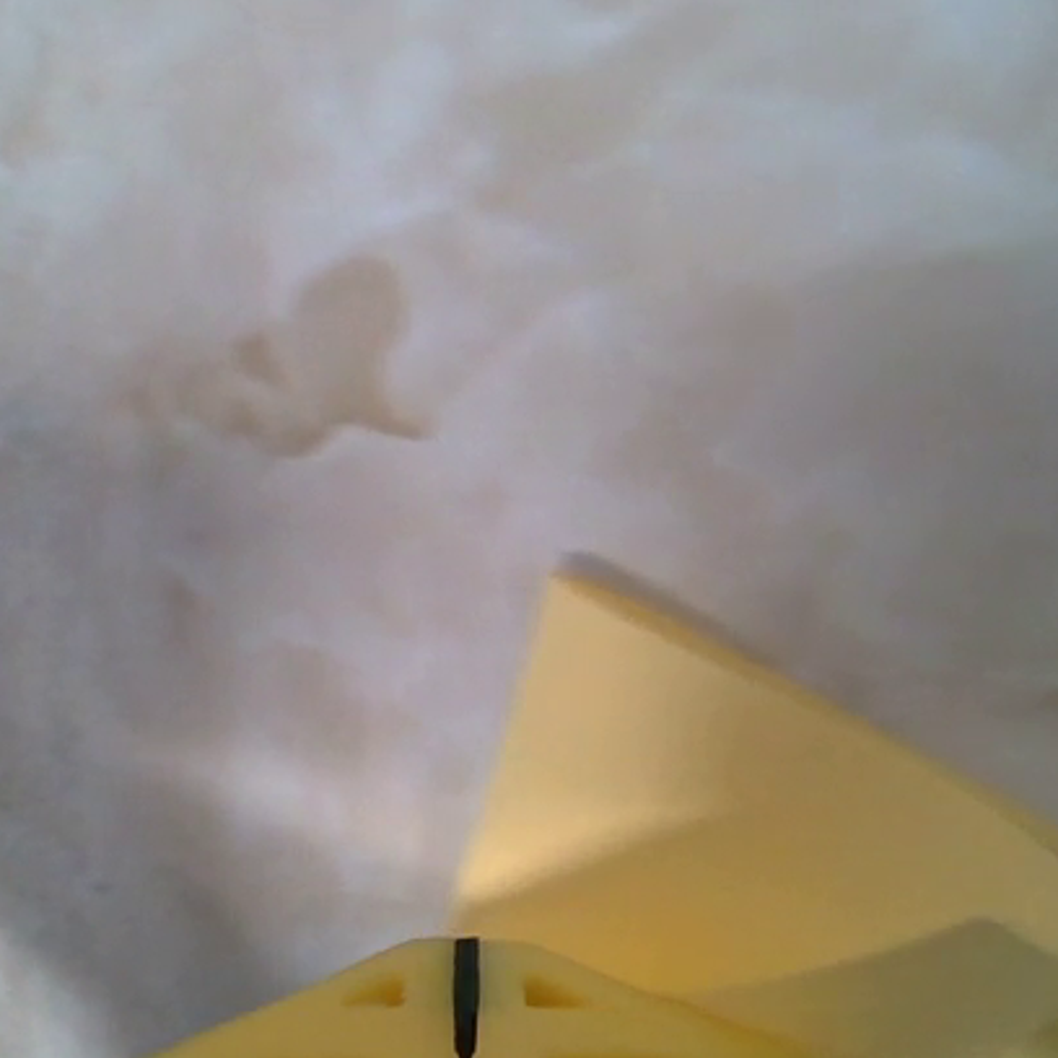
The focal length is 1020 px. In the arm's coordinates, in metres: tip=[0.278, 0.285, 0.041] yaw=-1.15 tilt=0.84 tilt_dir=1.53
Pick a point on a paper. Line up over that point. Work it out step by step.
Paper: at (709, 836)
Going straight down, the gripper lands at: (661, 899)
Error right in the picture ≈ 0.006 m
Error up in the picture ≈ 0.008 m
Picture right, in the arm's axes = (cos(yaw), sin(yaw)) = (cos(-1.15), sin(-1.15)) = (0.408, -0.913)
Picture up, in the arm's axes = (-sin(yaw), cos(yaw)) = (0.913, 0.408)
Move = error right × picture right + error up × picture up = 0.006 × (0.408, -0.913) + 0.008 × (0.913, 0.408) = (0.010, -0.002) m
New position = tip + move = (0.278, 0.285) + (0.010, -0.002) = (0.288, 0.283) m
Distance to move = √(0.010² + (-0.002)²) = 0.010 m
Already lined up (within 0.02 m)? 0.010 < 0.02, so yes
